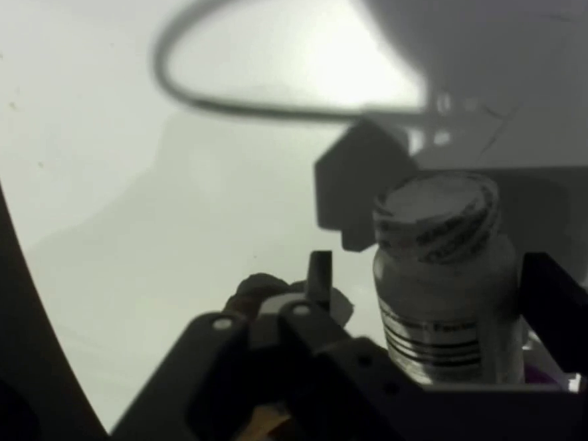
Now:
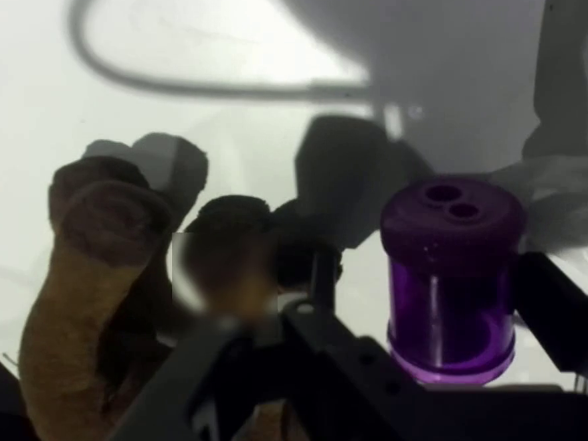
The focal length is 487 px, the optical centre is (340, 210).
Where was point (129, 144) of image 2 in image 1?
[287, 282]
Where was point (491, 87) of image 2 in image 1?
out of view
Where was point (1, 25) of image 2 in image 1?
[215, 173]
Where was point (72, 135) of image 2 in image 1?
[239, 263]
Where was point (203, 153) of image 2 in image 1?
[350, 304]
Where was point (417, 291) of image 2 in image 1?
out of view
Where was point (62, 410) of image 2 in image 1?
out of view
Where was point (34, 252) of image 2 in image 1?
[165, 338]
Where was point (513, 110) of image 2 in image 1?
out of view
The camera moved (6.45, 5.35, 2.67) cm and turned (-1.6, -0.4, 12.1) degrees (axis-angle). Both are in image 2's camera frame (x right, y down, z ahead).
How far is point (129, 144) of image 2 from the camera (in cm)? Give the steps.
Same point in image 1: (287, 282)
Lens distortion: small
Corrected for the turn = (287, 282) rotated by (1.6, 0.4, -12.1) degrees = (305, 277)
Shift in x = 305 - 129 = 176 px
Pixels from centre = 305 - 340 = -35 px
Depth = (focal length × move right - pixels from centre × move ahead) / shift = (487 × 6.45 - (-35) × 2.67) / 176 = (3141.15 - (-93.45)) / 176 = 3234.6 / 176 = 18.4 cm
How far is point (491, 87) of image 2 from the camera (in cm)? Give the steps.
Same point in image 1: out of view, so can't triangulate
Estimated depth ≈ 16.0 cm
